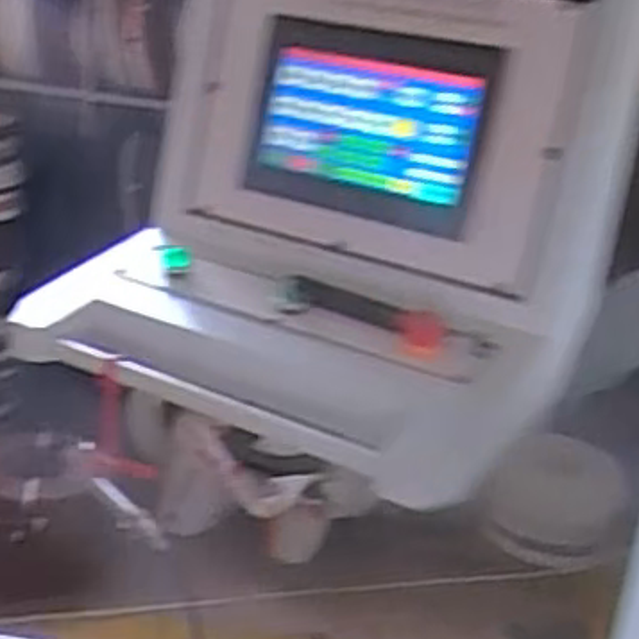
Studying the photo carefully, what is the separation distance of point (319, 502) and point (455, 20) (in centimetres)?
180.5

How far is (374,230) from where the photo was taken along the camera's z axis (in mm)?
1061

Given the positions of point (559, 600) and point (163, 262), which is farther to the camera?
point (559, 600)

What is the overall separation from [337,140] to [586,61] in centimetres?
26.7

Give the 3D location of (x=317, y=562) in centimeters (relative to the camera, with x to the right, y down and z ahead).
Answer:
(-0.5, 64.7, 265.4)

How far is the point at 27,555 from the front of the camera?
2.338 meters

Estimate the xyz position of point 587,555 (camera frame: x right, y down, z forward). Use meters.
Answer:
(0.720, 0.634, 2.696)

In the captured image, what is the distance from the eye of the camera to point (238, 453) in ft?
8.577

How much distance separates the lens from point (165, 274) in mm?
1062

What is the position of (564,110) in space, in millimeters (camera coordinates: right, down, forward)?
(234, -200, 964)

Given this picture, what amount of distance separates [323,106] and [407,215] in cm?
15.1

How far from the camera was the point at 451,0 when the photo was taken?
998 mm

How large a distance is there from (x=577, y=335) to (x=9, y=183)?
7.040ft

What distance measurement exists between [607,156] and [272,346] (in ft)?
1.191

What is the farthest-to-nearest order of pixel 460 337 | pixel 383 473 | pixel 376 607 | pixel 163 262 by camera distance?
pixel 376 607, pixel 163 262, pixel 460 337, pixel 383 473

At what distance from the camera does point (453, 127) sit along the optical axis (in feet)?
3.328

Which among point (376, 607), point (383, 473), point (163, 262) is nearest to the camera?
point (383, 473)

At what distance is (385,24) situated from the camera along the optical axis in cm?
104.8

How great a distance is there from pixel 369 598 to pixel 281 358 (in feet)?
5.723

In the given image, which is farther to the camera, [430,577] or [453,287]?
[430,577]

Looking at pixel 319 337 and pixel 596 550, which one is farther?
pixel 596 550

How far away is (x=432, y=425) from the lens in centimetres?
84.6

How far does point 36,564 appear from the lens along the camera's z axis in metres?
2.338
